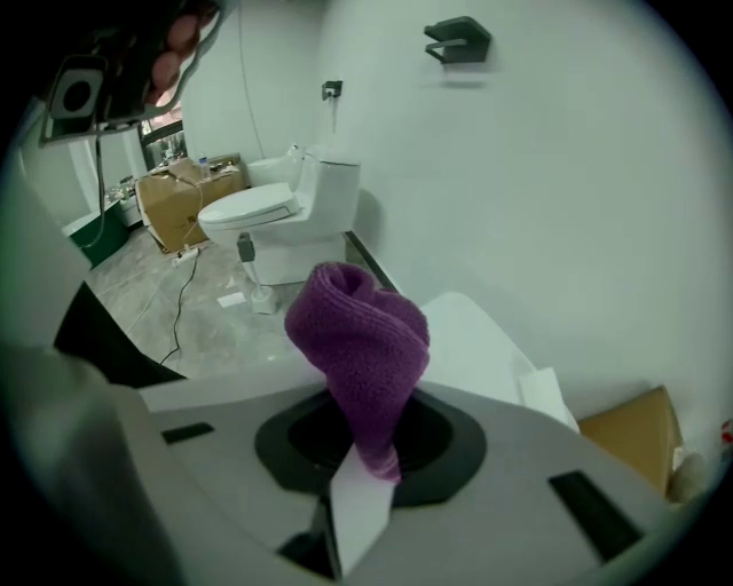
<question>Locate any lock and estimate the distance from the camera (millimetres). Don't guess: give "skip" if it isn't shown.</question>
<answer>skip</answer>
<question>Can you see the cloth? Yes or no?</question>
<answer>yes</answer>
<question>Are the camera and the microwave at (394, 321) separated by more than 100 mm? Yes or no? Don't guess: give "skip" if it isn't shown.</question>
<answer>skip</answer>
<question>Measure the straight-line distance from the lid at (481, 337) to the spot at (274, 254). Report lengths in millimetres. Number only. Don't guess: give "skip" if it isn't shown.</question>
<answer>867</answer>
